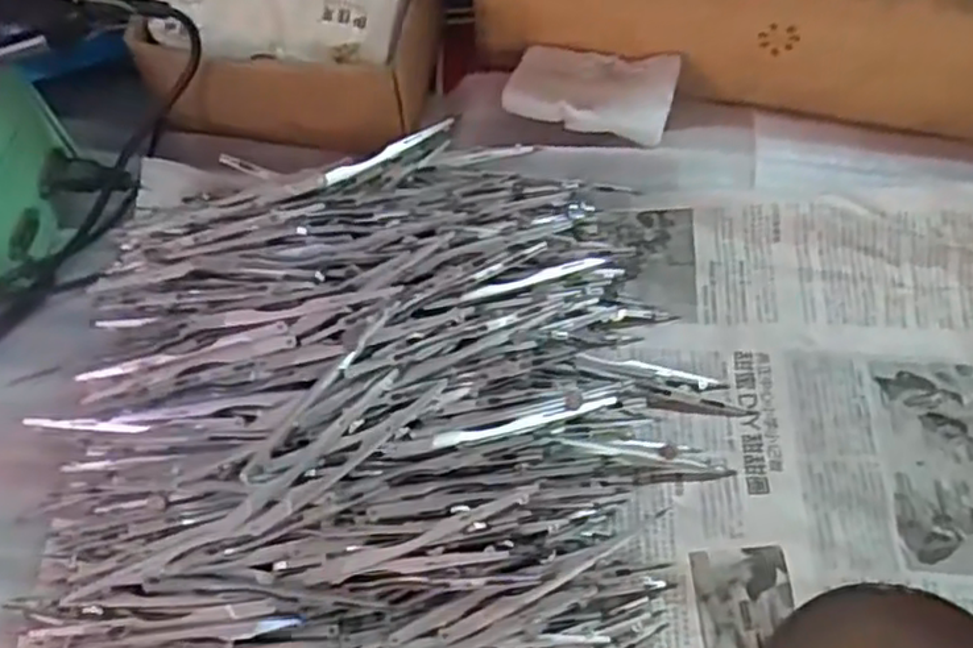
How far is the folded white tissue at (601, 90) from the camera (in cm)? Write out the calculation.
Opposite edges: (512, 72), (671, 104)
Real size ≈ 9.2 cm
Apparent size = √((671 - 512)² + (104 - 72)²) = 162 px
Focal length ≈ 840 px
Distance = focal length · real size / apparent size = 840 · 9.2 / 162 = 47.7 cm
